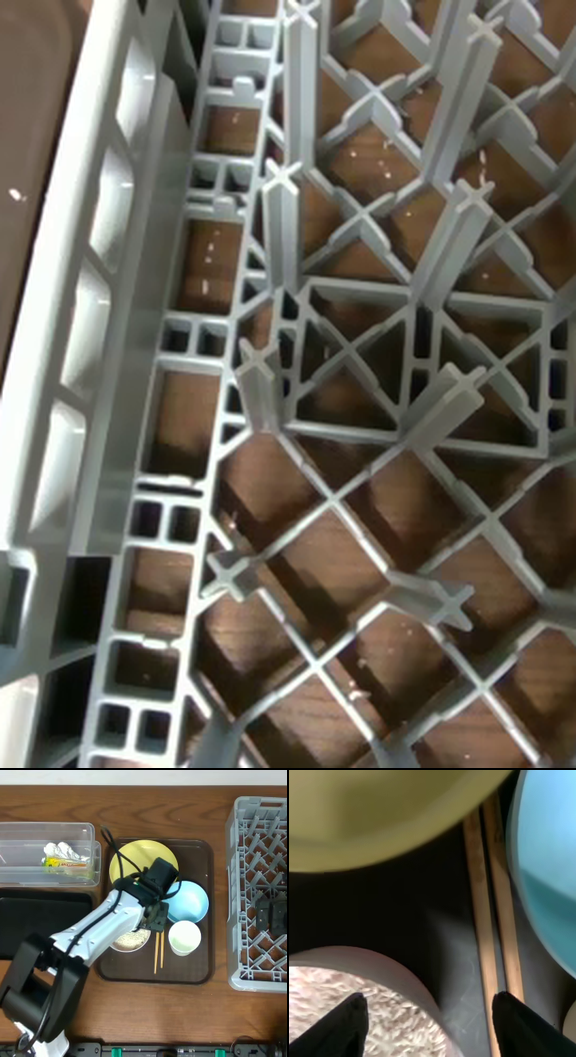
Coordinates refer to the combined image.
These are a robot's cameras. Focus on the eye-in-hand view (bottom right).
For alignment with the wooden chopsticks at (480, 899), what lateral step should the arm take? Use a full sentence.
The lateral shift required before the jaws line up with the wooden chopsticks at (480, 899) is 2.6cm right.
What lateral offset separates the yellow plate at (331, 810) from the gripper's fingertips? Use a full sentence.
The left/right displacement of the yellow plate at (331, 810) relative to the tool tip is 3.9cm left.
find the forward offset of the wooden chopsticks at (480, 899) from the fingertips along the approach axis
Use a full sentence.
Ignoring sideways offset, the wooden chopsticks at (480, 899) are ahead of the fingertips along the gripper's axis by 4.3cm.
